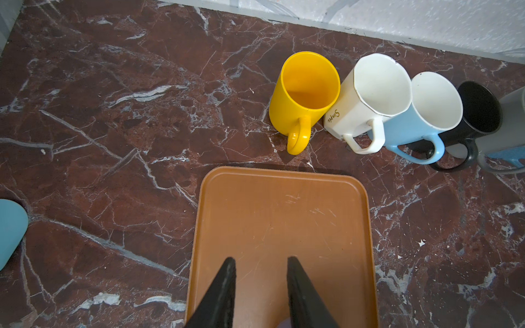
<question>With x set to the light blue cup at column 432, row 115's center column, would img[:, x:] contain the mug at column 307, row 90's center?</question>
<answer>no</answer>
<question>Suppose someone mistakenly exchanged the positions of the mug at column 307, row 90 and the light blue cup at column 432, row 115. Would the mug at column 307, row 90 end up on the left or right of the light blue cup at column 432, row 115 from this camera's view?</question>
<answer>right</answer>
